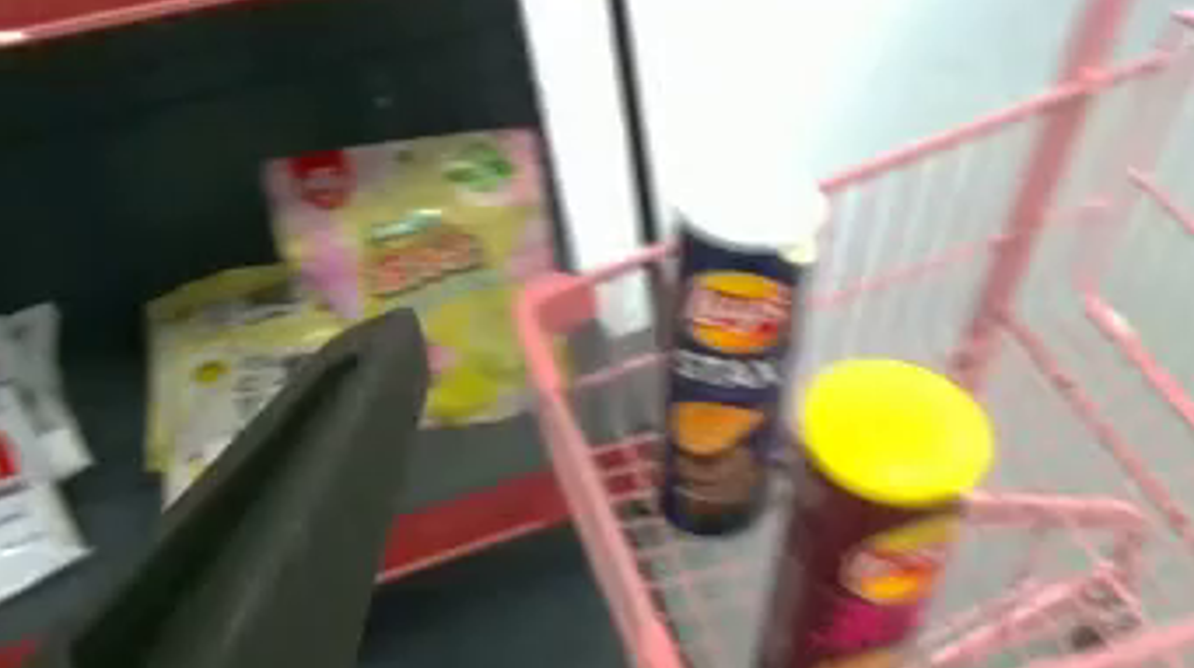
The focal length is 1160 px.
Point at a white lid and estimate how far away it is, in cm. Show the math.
Pixel: (751, 215)
Edges: (681, 211), (824, 211)
Size in the image = 824 - 681 = 143 px
Real size ≈ 6.4 cm
Distance = focal length × real size / size in the image = 1160 × 6.4 / 143 = 51.9 cm
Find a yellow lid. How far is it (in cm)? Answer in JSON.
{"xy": [894, 424], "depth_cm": 41.3}
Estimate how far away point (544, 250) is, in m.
0.776
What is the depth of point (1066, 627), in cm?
120.6
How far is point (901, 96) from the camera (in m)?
2.166
